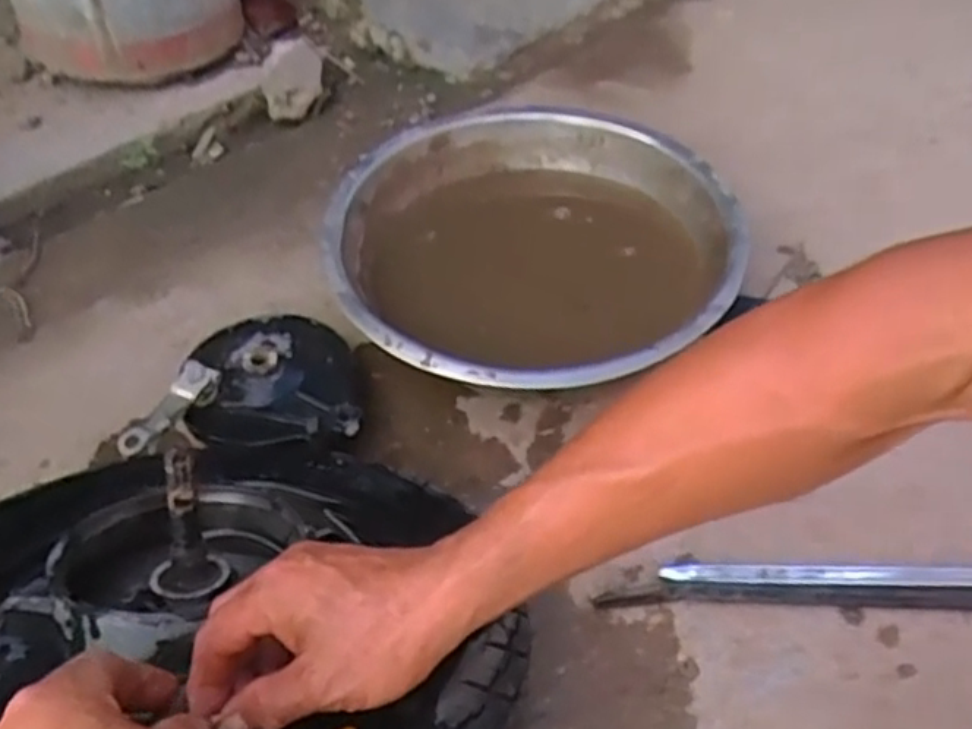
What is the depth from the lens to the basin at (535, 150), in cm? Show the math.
Opposite edges: (324, 248), (749, 248)
Actual size across the view ≈ 40.9 cm
Size in the image = 749 - 324 = 425 px
Focal length ≈ 880 px
Distance = focal length * actual size / size in the image = 880 * 40.9 / 425 = 84.7 cm
